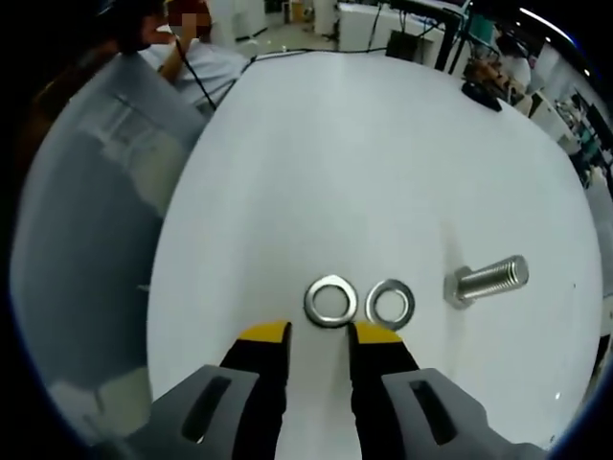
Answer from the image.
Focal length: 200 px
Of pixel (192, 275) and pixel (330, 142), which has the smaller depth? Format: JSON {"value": "pixel (192, 275)"}
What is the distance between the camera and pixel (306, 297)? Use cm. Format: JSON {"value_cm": 12.6}
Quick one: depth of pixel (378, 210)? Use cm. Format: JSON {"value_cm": 14.8}
